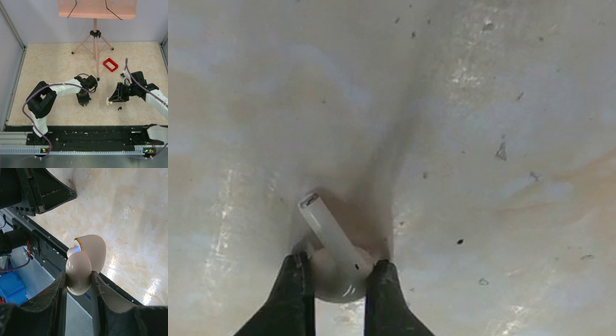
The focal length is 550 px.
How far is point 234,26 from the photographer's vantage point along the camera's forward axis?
0.343 feet

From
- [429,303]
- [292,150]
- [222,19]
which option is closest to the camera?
[222,19]

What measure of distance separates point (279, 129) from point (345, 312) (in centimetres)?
6.9

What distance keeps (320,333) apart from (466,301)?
47 mm

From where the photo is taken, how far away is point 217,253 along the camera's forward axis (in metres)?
0.143

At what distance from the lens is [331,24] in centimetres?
10.6

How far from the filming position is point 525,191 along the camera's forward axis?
0.448 feet

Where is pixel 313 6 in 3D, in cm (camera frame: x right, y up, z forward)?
(-1.5, 3.0, 10.4)

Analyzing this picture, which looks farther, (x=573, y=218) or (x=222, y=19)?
(x=573, y=218)

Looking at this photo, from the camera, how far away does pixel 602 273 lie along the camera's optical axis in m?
0.158

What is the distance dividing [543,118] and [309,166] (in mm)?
53

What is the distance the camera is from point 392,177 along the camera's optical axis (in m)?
0.131

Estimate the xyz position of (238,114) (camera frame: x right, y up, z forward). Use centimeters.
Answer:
(-3.3, 1.2, 11.7)

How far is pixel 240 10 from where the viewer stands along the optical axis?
0.103 metres

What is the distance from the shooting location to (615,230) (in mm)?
147

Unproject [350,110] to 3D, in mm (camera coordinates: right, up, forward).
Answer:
(-9, 12, 118)

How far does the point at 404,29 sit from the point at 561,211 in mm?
64

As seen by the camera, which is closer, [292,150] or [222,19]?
[222,19]

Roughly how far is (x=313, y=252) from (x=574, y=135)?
0.071 metres

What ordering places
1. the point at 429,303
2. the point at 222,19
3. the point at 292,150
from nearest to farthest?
the point at 222,19 < the point at 292,150 < the point at 429,303

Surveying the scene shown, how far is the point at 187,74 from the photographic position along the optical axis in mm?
110
